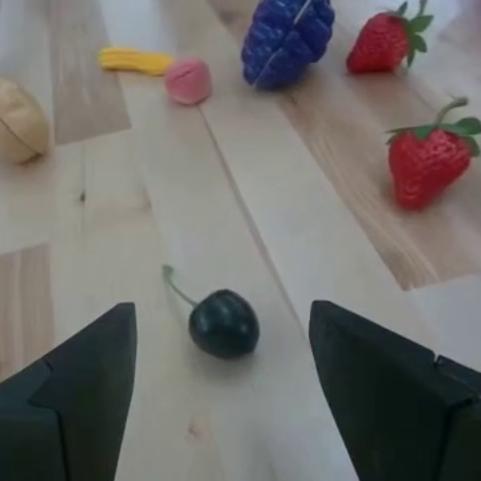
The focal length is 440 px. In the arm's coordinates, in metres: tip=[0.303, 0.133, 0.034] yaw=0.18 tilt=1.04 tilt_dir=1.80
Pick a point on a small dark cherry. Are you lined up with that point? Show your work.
Small dark cherry: at (221, 322)
Spot straight below the gripper: (227, 396)
Error right in the image ≈ -0.001 m
Error up in the image ≈ 0.018 m
Image right, in the arm's axes = (cos(yaw), sin(yaw)) = (cos(0.18), sin(0.18)) = (0.984, 0.179)
Image up, in the arm's axes = (-sin(yaw), cos(yaw)) = (-0.179, 0.984)
Move = error right × image right + error up × image up = -0.001 × (0.984, 0.179) + 0.018 × (-0.179, 0.984) = (-0.004, 0.018) m
Goal = tip + move = (0.303, 0.133) + (-0.004, 0.018) = (0.299, 0.151) m
Length of the move = √((-0.004)² + 0.018²) = 0.018 m
Lined up (within 0.02 m)? 0.018 < 0.02, so yes
